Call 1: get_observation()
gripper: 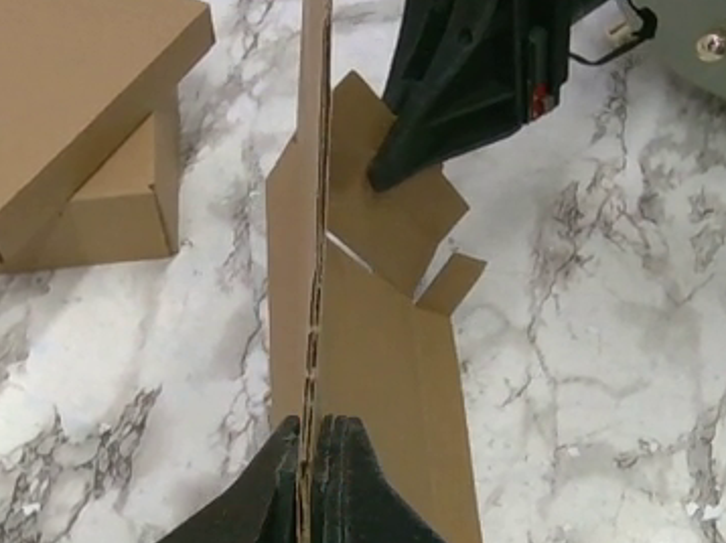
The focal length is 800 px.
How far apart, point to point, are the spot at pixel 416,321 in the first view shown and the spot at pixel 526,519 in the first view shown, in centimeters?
12.1
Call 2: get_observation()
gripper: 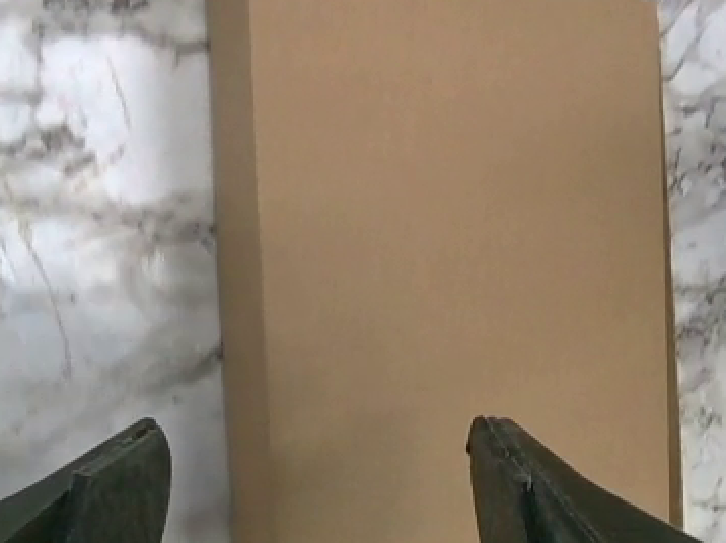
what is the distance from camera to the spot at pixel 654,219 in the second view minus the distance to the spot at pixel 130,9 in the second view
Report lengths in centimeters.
4.2
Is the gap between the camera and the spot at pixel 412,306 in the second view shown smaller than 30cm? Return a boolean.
True
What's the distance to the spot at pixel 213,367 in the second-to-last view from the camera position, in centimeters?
45.4
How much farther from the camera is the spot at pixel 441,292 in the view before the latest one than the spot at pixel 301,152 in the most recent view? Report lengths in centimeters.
26.7
